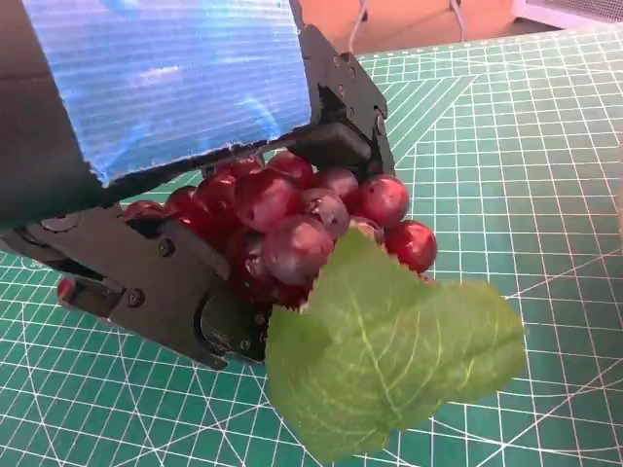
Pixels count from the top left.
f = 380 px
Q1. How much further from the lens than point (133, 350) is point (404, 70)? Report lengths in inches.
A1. 3.4

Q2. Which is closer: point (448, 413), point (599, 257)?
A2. point (448, 413)

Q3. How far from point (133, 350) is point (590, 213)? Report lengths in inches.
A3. 7.4

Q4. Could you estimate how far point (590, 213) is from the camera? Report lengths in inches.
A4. 5.7

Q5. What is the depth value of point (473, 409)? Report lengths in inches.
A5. 4.4

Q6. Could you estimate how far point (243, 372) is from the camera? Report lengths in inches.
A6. 5.4

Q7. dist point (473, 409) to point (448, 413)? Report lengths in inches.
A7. 0.3

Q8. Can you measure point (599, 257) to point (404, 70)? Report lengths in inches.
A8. 6.4

